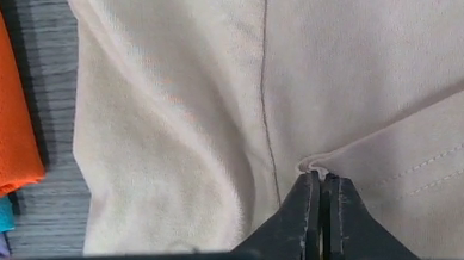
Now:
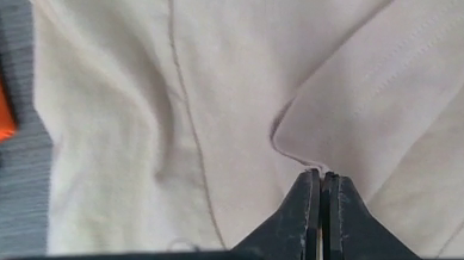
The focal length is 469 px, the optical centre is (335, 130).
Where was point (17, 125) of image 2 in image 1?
[46, 167]
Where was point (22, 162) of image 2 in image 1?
[48, 211]
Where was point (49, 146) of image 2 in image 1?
[85, 196]
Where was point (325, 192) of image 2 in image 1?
on the gripper
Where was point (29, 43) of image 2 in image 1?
[70, 70]
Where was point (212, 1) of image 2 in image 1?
[319, 48]
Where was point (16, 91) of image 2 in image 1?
[49, 127]
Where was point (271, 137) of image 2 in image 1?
hidden
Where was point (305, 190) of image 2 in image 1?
on the gripper
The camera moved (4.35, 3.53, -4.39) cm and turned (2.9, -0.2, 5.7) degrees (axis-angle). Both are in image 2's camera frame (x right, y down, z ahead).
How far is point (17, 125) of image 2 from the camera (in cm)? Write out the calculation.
Match in image 1: (46, 167)
Lens distortion: too large to triangulate
Estimated depth ≈ 21.2 cm
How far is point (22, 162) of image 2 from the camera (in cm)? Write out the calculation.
Match in image 1: (48, 211)
Lens distortion: too large to triangulate
Estimated depth ≈ 21.4 cm
